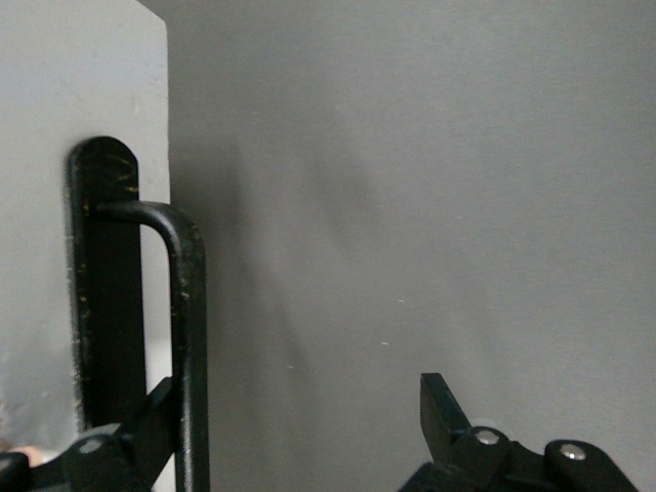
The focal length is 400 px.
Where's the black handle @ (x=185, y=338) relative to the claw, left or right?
Left.
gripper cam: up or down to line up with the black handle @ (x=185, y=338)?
Up.
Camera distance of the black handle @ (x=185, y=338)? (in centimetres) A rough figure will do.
Approx. 12 cm.
